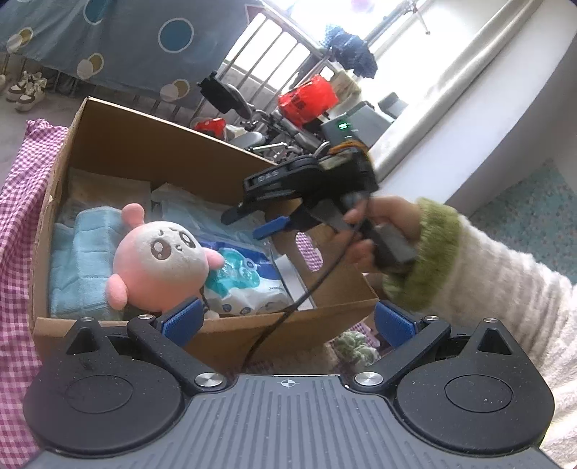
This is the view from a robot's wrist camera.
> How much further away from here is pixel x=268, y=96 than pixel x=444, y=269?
About 56.9 inches.
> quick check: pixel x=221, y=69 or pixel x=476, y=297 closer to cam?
Pixel x=476, y=297.
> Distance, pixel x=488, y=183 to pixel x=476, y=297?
About 41.5 inches.
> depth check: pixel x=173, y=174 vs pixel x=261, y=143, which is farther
Pixel x=261, y=143.
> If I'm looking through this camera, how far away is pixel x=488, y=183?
About 38.1 inches.
